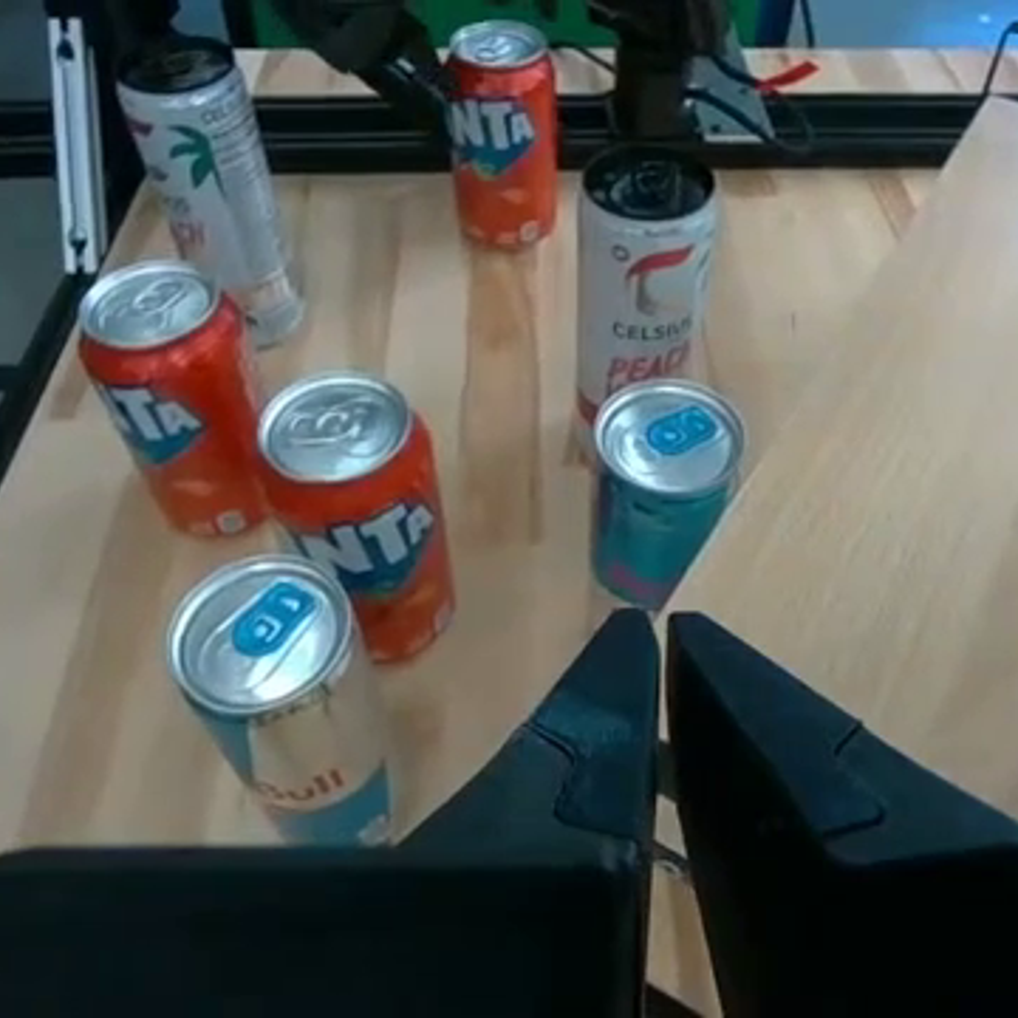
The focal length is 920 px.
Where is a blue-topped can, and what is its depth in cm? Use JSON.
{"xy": [267, 654], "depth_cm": 25.6}
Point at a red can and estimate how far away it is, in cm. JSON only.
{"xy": [165, 357], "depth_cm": 35.7}
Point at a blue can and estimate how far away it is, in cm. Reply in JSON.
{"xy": [668, 436], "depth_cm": 31.3}
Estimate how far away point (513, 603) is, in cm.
42.4
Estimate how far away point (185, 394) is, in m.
0.369
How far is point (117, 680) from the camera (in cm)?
39.5
